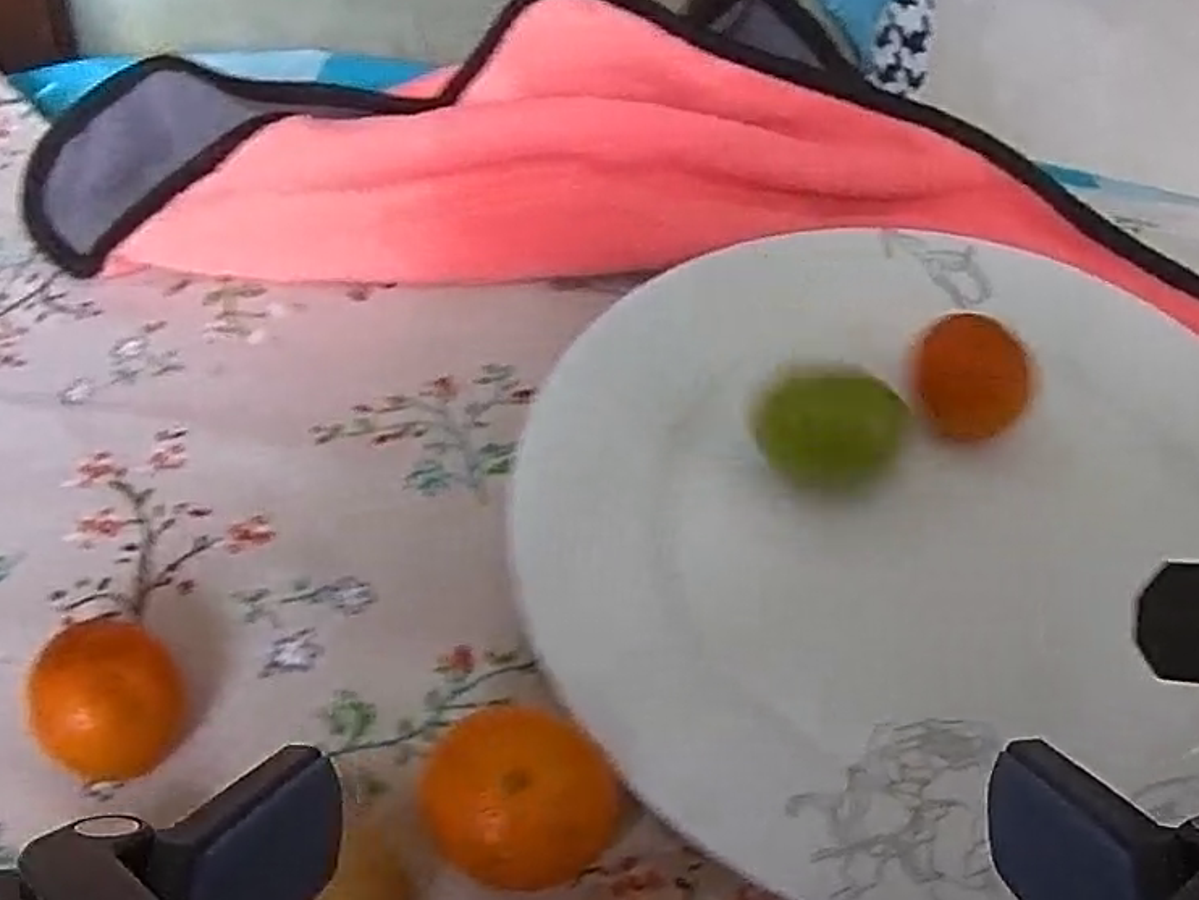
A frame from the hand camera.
will need to grip the green fruit seen at x=831, y=430, how wide is it
A. 0.034 m B. 0.069 m C. 0.016 m

A

Looking at this photo, what's the depth of the green fruit seen at x=831, y=430?
A. 0.090 m B. 0.444 m C. 0.153 m D. 0.261 m

D

